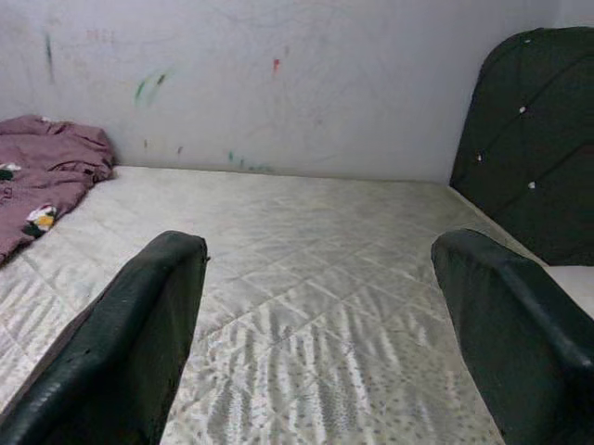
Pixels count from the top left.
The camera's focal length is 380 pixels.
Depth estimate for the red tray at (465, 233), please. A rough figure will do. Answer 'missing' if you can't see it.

missing

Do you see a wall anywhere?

yes

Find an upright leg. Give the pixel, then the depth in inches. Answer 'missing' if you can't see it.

missing

